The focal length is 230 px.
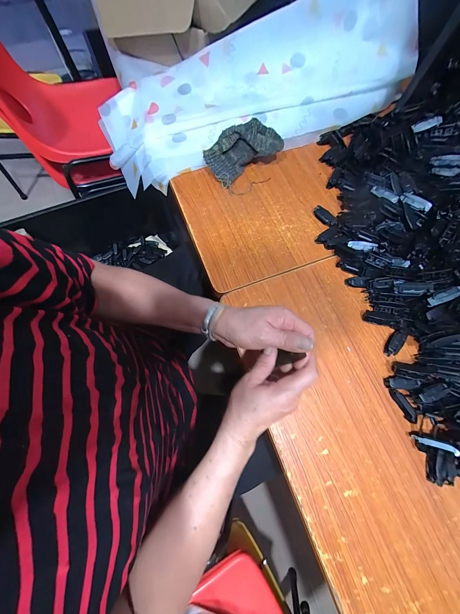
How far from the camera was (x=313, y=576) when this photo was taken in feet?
2.443

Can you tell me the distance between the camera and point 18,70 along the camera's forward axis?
0.684 meters

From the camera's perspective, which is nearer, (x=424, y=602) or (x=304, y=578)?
(x=424, y=602)

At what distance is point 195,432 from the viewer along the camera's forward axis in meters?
0.454

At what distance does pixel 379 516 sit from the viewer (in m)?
0.312

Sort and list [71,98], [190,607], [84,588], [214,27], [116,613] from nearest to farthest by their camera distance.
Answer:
1. [84,588]
2. [116,613]
3. [190,607]
4. [214,27]
5. [71,98]

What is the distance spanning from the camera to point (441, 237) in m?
0.371

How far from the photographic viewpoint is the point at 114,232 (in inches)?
37.70

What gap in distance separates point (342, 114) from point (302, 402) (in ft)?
1.947

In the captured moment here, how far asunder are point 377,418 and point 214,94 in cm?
69.1

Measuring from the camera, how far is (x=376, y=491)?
1.052ft

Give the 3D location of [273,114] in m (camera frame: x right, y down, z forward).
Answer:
(0.093, -0.407, 0.488)

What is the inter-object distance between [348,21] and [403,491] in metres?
0.830

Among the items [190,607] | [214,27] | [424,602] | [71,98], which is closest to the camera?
[424,602]

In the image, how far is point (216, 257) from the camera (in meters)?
0.419

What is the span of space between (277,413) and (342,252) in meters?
0.304

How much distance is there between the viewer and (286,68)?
0.490 m

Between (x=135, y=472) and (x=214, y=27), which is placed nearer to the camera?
(x=135, y=472)

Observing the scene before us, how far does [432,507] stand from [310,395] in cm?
21.1

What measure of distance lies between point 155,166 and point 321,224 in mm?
360

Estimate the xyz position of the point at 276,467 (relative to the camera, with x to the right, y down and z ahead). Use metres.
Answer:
(0.088, 0.303, 0.437)

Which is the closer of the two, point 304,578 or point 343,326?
point 343,326

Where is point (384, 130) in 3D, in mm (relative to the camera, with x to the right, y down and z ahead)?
(299, -340, 445)
